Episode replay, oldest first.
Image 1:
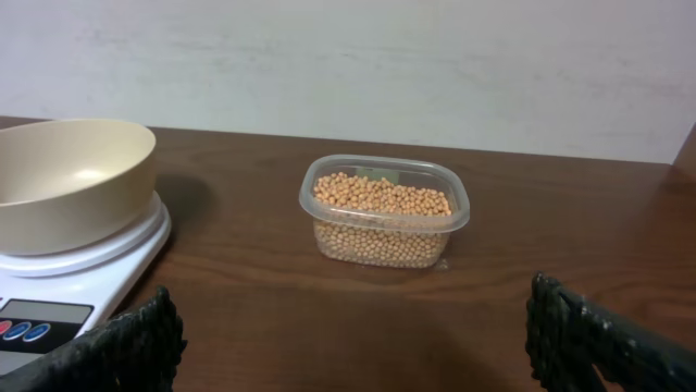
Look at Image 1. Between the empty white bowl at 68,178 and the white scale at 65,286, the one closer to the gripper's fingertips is the white scale.
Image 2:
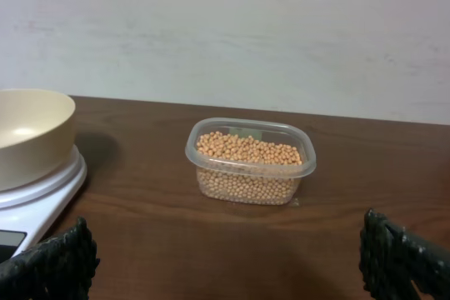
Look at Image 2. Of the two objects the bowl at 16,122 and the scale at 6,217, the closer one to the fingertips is the scale.
